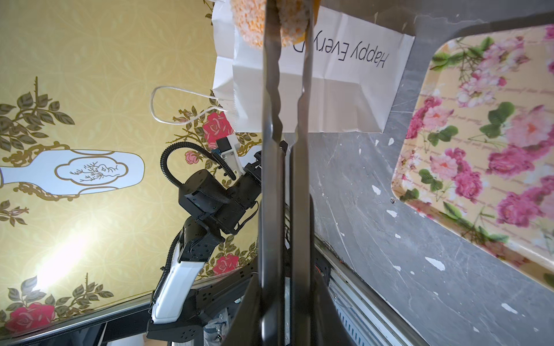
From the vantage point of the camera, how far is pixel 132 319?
2.302ft

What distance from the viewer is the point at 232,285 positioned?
20.10 inches

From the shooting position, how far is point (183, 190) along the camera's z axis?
34.9cm

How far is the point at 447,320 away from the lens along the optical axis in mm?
285

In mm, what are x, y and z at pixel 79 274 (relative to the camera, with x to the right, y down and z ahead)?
(-654, 299, 623)

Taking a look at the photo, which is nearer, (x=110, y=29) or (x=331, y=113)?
(x=331, y=113)

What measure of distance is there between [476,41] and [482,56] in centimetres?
1.8

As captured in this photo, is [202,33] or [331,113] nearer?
[331,113]

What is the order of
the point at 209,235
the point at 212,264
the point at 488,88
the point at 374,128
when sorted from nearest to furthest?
the point at 488,88
the point at 374,128
the point at 209,235
the point at 212,264

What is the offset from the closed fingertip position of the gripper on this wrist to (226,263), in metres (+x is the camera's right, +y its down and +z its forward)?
(-0.258, 0.327, 0.781)

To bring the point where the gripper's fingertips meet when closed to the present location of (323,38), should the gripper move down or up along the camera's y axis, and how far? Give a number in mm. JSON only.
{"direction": "up", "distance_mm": 207}

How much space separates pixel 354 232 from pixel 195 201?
340mm

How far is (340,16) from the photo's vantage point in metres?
0.23

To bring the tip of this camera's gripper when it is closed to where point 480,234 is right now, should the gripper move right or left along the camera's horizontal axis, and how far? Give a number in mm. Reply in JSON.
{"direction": "right", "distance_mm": 240}

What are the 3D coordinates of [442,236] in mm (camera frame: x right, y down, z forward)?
(228, 84, 280)

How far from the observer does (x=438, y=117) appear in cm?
26.8

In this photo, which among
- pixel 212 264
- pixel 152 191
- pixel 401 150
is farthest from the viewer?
pixel 212 264

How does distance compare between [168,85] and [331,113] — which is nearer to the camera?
[331,113]

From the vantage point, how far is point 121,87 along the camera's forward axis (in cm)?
54.1

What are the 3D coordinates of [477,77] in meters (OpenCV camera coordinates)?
(0.226, -0.106, 0.227)

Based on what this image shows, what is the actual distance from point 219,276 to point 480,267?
2.924 feet

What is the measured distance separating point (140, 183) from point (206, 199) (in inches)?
16.50

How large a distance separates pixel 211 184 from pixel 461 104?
1.237ft

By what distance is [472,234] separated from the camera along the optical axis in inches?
9.51

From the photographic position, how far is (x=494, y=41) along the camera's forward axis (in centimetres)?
21.1

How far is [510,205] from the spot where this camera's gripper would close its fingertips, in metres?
0.28

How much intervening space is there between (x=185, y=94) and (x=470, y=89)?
66.2 centimetres
